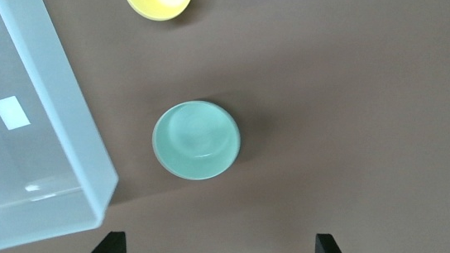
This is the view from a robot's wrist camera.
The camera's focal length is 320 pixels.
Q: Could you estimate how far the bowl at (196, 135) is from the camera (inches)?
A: The bowl at (196, 135) sits about 19.5 inches away.
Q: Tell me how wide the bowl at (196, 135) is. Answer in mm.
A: That'd be about 128 millimeters.
